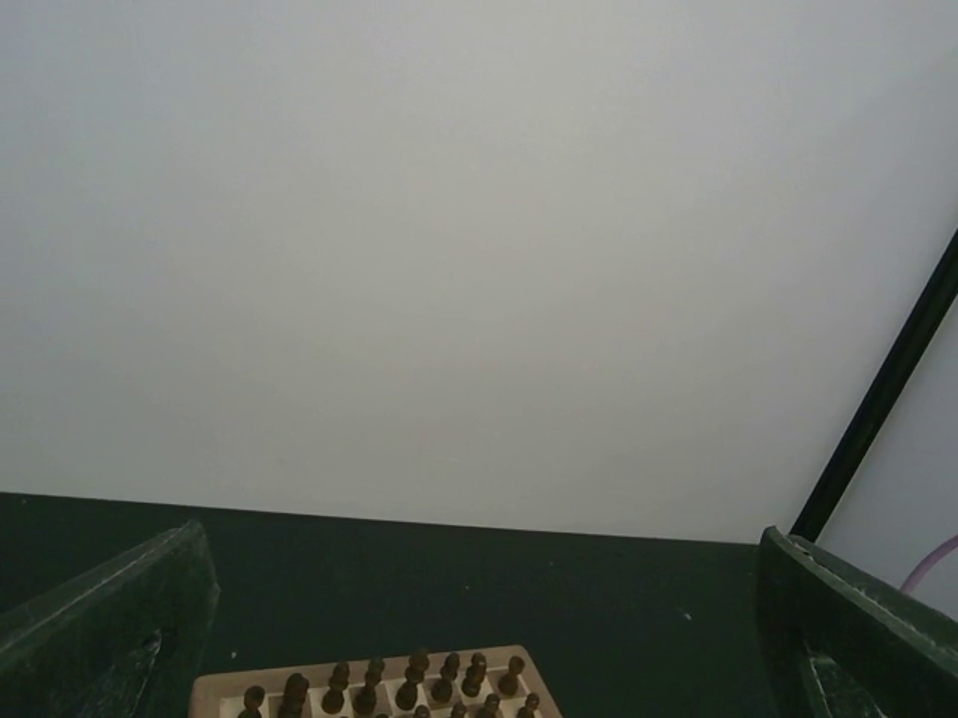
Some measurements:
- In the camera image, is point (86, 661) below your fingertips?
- Yes
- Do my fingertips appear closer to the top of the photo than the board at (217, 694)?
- Yes
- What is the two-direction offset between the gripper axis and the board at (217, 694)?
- Left 19.7 cm, then down 33.3 cm
